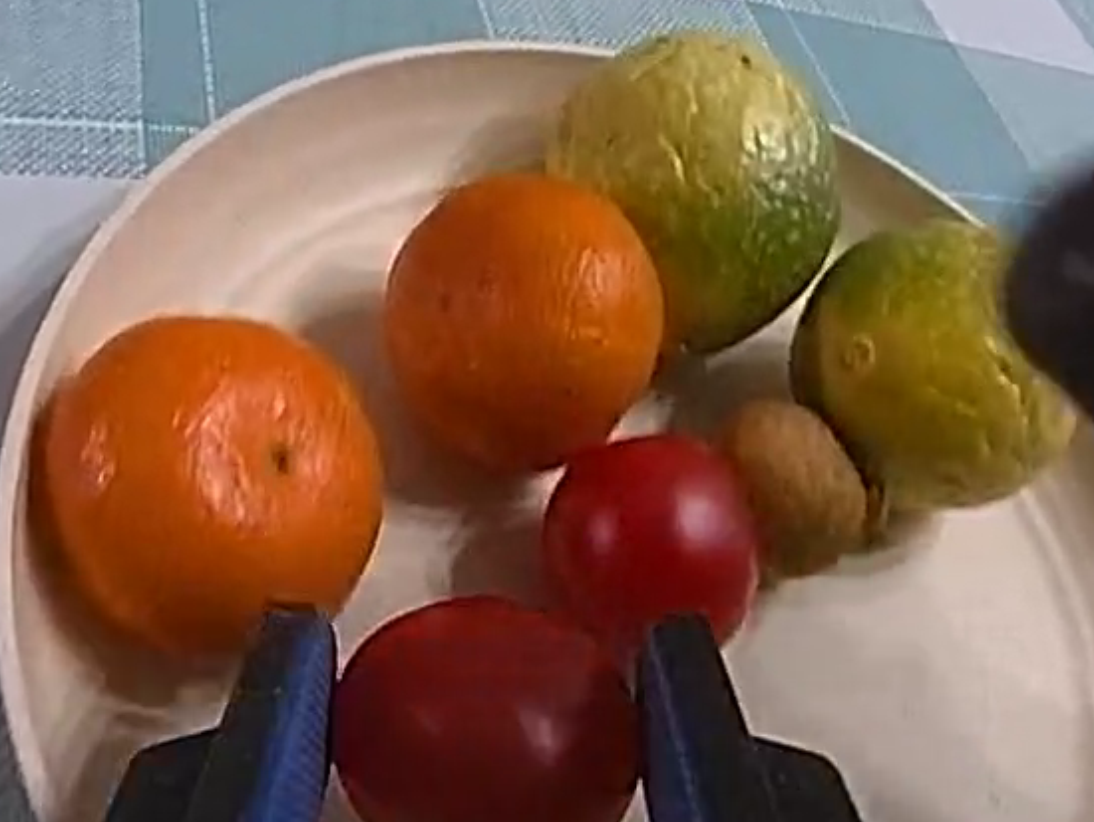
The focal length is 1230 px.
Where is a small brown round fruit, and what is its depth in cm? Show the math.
Pixel: (812, 510)
Endpoints: (771, 401), (830, 566)
Size in pixels = √((830 − 771)² + (566 − 401)²) = 175 px
Actual size ≈ 2.4 cm
Distance from the camera = focal length × actual size ÷ size in pixels = 1230 × 2.4 ÷ 175 = 16.9 cm
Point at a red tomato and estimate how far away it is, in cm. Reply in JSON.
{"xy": [480, 717], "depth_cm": 10.8}
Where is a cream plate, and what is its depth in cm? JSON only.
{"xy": [1033, 691], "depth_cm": 17.7}
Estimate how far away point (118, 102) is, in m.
0.197
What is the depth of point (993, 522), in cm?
19.7
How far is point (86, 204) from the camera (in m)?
0.182
